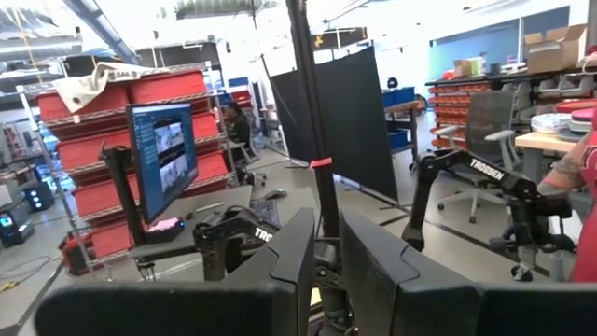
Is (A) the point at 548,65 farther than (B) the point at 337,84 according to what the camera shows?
No

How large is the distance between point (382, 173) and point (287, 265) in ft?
11.645

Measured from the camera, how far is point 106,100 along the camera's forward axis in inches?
83.58

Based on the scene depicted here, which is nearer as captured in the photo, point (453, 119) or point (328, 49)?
point (453, 119)

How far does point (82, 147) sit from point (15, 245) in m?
3.268

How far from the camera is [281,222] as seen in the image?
135.1cm

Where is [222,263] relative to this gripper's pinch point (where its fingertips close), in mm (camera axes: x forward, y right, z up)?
(565, -185, -188)

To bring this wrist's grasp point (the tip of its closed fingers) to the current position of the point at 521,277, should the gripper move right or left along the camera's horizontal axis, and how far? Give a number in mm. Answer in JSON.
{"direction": "right", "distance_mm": 1419}

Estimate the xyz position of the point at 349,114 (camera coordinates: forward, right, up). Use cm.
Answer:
(364.1, 58.2, 68.2)

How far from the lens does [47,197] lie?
195.84 inches

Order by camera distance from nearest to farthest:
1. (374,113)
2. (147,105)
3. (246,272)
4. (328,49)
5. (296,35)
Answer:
1. (246,272)
2. (296,35)
3. (147,105)
4. (374,113)
5. (328,49)

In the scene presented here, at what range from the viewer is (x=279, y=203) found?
5.280 ft

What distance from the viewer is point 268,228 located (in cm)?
62.4

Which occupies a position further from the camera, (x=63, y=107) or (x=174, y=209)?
(x=63, y=107)

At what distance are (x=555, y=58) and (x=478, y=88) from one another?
0.869 meters

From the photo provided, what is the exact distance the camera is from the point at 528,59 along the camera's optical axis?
2.643 m

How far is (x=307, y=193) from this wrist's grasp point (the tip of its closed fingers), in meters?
1.608

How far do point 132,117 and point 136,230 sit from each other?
0.466m

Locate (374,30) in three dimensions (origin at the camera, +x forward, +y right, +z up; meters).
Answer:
(5.058, 1.237, 2.364)

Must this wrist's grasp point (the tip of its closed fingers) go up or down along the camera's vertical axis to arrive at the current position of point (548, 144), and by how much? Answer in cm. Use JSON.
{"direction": "up", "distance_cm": 15.2}

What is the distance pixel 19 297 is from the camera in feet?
9.275

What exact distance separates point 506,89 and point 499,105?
305 millimetres

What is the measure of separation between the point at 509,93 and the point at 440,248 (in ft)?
5.209

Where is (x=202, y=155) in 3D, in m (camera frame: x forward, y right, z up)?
(2.491, -0.807, 0.129)

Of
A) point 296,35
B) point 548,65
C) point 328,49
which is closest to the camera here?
point 296,35

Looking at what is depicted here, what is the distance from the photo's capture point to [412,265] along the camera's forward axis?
6.5 cm

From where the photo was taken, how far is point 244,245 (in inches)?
45.99
